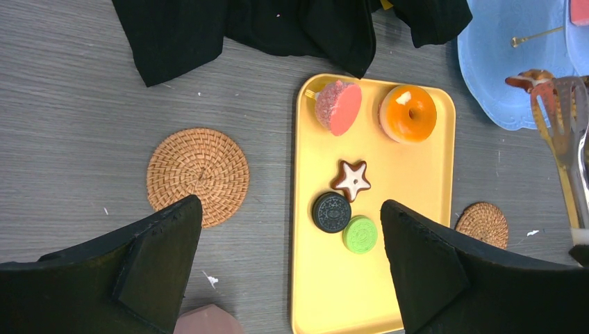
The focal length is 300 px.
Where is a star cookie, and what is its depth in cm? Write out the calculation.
Pixel: (350, 182)
Opposite edges: (350, 202), (351, 164)
Size in pixels = sqrt((351 - 350)**2 + (202 - 164)**2) = 38 px
Actual size ~ 4.3 cm
Distance from the camera = focal length * actual size / size in pixels = 300 * 4.3 / 38 = 33.9 cm
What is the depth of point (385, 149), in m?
0.367
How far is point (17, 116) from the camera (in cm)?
24.4
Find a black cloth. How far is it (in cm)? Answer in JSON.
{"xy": [176, 29], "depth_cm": 25.8}
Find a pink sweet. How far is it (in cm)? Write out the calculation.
Pixel: (338, 104)
Opposite edges: (327, 129), (347, 83)
Size in pixels = sqrt((347 - 327)**2 + (129 - 83)**2) = 50 px
Actual size ~ 4.8 cm
Distance from the camera = focal length * actual size / size in pixels = 300 * 4.8 / 50 = 28.8 cm
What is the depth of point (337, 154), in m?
0.343
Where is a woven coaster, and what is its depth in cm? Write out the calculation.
Pixel: (197, 163)
Opposite edges: (151, 158), (246, 191)
Size in pixels = sqrt((246 - 151)**2 + (191 - 158)**2) = 101 px
Actual size ~ 9.5 cm
Distance from the camera = focal length * actual size / size in pixels = 300 * 9.5 / 101 = 28.2 cm
